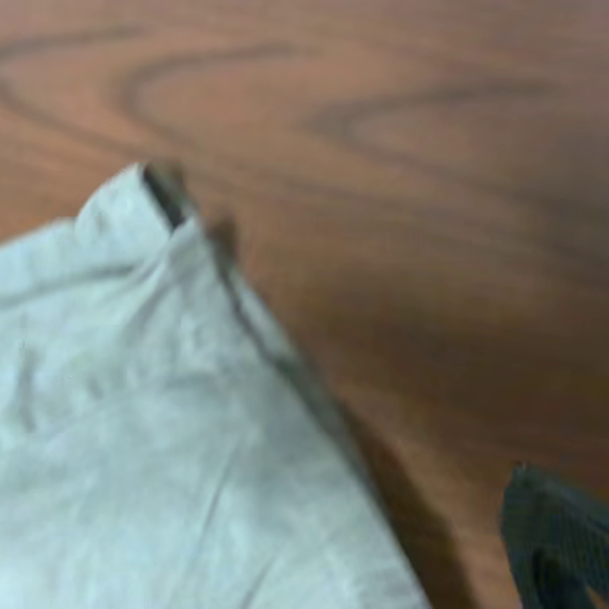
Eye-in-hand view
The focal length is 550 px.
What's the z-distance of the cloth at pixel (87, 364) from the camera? 23.4 cm.
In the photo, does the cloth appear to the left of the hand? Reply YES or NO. YES.
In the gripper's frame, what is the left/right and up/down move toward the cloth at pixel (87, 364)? Left: 6.2 cm, down: 5.0 cm.
